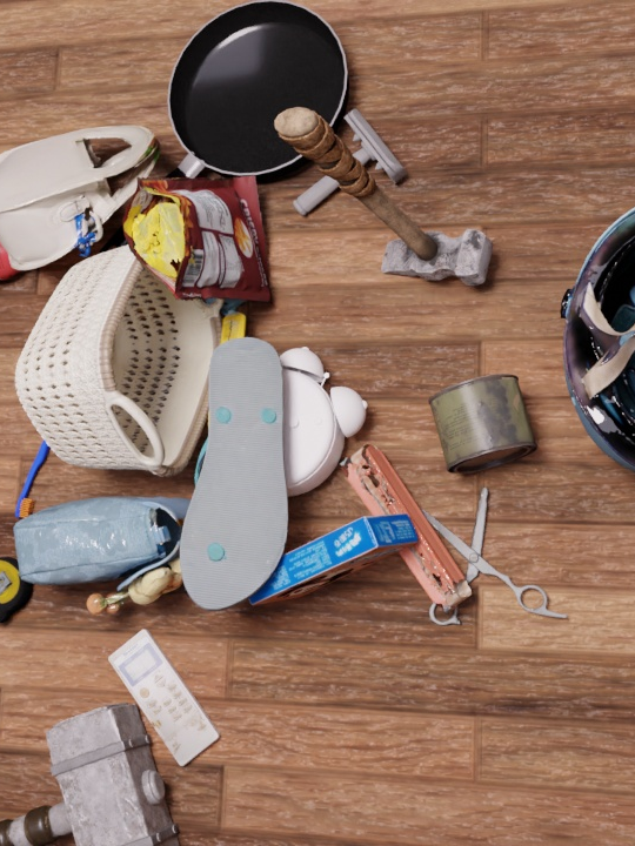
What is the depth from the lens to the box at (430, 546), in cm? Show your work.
Edge pixels: (355, 452), (459, 604)
Physical span parallel to the image plane ≈ 18.1 cm
Span in the image = √((459 - 355)² + (604 - 452)²) = 184 px
Focal length ≈ 1080 px
Distance = focal length × physical span / span in the image = 1080 × 18.1 / 184 = 106.2 cm
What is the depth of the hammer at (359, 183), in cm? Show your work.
Edge pixels: (273, 126), (486, 278)
Physical span parallel to the image plane ≈ 24.3 cm
Span in the image = √((486 - 273)² + (278 - 126)²) = 262 px
Distance = focal length × physical span / span in the image = 1080 × 24.3 / 262 = 100.2 cm
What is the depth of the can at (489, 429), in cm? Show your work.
Edge pixels: (438, 434), (527, 411)
Physical span parallel to the image plane ≈ 8.9 cm
Span in the image = √((527 - 438)² + (434 - 411)²) = 92 px
Distance = focal length × physical span / span in the image = 1080 × 8.9 / 92 = 104.5 cm
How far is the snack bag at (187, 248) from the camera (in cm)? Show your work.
Edge pixels: (125, 237), (264, 238)
Physical span parallel to the image plane ≈ 13.8 cm
Span in the image = √((264 - 125)² + (238 - 237)²) = 139 px
Distance = focal length × physical span / span in the image = 1080 × 13.8 / 139 = 107.2 cm
